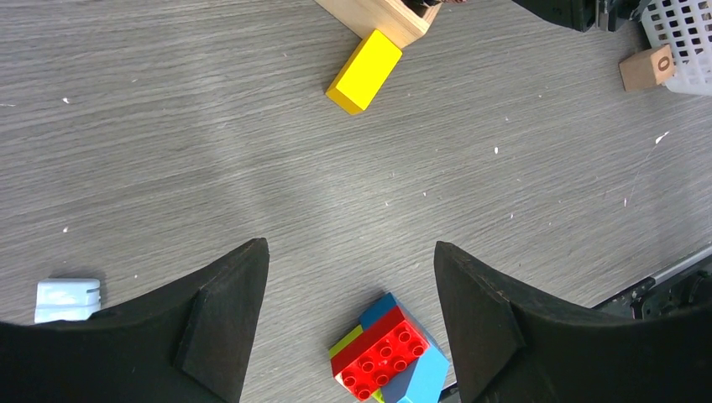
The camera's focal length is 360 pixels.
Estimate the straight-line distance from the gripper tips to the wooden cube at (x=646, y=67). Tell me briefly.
The gap between the jaw tips and the wooden cube at (x=646, y=67) is about 37.3 centimeters.
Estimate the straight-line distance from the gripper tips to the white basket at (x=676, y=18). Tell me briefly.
The gap between the jaw tips and the white basket at (x=676, y=18) is about 39.7 centimeters.
